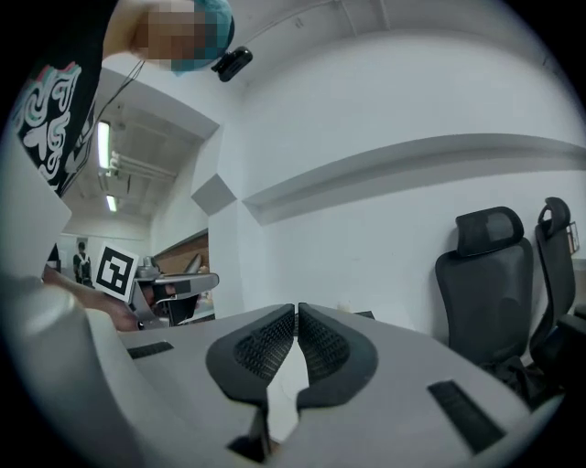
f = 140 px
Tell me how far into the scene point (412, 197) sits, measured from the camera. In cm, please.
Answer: That's 54.9cm.
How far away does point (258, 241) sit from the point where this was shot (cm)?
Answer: About 97.3cm from the camera.
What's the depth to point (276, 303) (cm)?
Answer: Depth: 88.7cm.
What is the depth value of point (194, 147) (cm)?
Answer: Point (194, 147) sits about 196.3cm away.
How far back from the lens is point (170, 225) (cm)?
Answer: Point (170, 225) sits about 205.8cm away.
